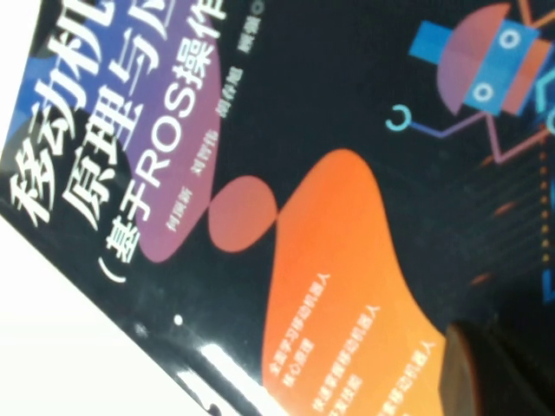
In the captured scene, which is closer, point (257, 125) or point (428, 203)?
point (428, 203)

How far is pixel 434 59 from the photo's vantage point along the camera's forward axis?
0.13 meters

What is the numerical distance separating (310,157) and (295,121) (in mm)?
12

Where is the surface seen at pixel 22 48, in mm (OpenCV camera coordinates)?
(-106, -71, 222)

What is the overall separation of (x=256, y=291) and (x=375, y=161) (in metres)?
0.05

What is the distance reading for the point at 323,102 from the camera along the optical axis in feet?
0.47

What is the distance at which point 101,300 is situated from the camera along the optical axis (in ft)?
0.63

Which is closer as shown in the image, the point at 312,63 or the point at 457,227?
the point at 457,227

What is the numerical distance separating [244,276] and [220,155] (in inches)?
1.51

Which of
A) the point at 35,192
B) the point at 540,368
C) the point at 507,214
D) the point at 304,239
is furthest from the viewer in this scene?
the point at 35,192

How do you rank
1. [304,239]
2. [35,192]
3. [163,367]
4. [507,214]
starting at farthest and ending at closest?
1. [35,192]
2. [163,367]
3. [304,239]
4. [507,214]

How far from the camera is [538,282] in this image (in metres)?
0.12

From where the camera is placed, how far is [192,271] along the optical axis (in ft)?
0.55

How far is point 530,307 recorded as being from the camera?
0.12 metres

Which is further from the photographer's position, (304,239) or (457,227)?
(304,239)

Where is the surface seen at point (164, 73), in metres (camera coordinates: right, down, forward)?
(-0.037, -0.049, 0.177)

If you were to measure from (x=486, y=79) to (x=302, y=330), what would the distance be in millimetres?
78

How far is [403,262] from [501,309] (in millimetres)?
24

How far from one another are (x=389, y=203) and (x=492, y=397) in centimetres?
5.8

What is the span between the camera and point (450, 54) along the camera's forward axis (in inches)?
4.93

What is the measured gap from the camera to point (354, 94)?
13.8 cm

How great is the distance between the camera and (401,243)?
5.13 inches

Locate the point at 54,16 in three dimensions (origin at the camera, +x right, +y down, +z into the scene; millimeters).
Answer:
(-88, -81, 210)
